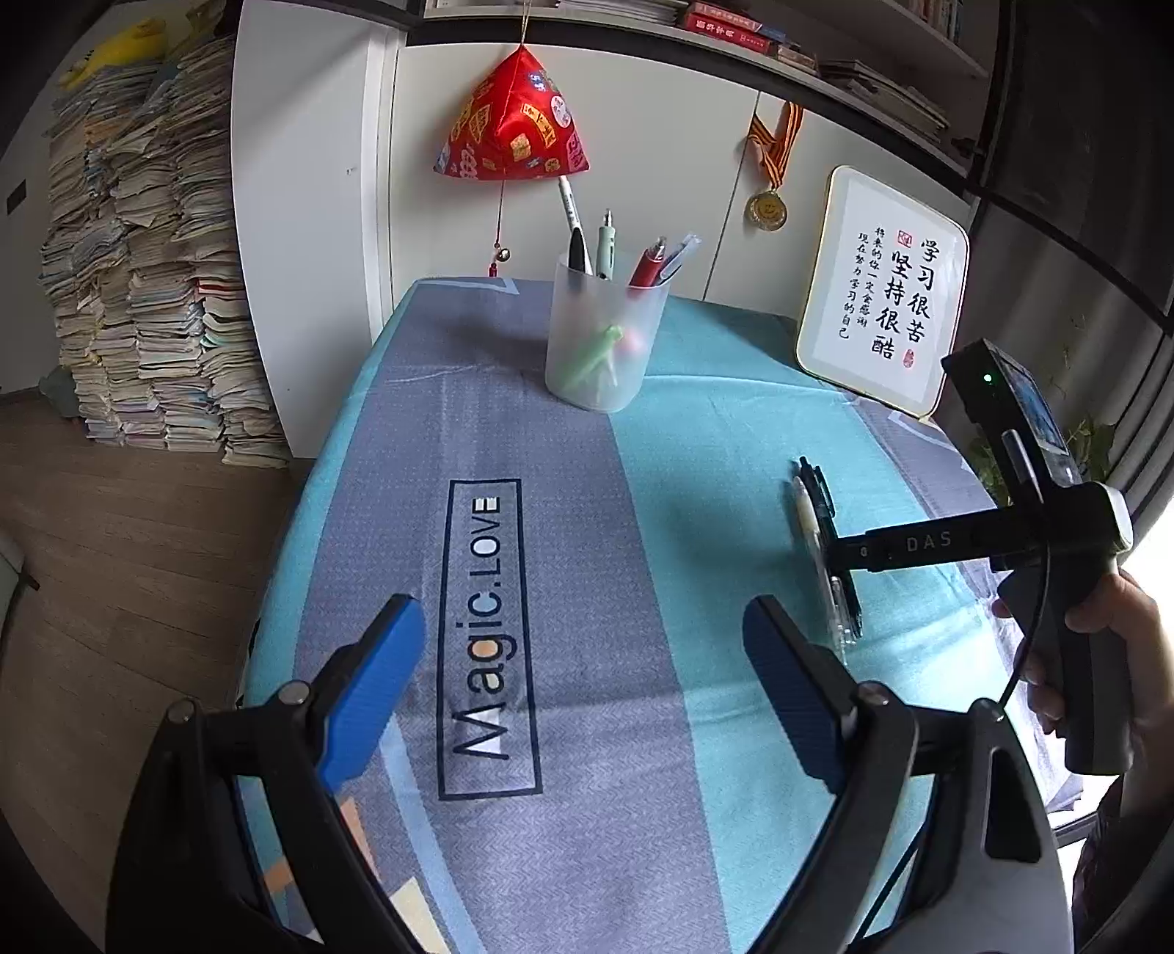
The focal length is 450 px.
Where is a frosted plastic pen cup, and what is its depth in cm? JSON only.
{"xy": [605, 326], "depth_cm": 26.1}
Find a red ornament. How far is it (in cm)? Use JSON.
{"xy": [515, 127], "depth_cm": 36.8}
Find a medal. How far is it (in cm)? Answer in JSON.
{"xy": [764, 210], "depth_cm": 57.5}
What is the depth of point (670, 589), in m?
0.214
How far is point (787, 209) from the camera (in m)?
0.583
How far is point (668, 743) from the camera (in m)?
0.159
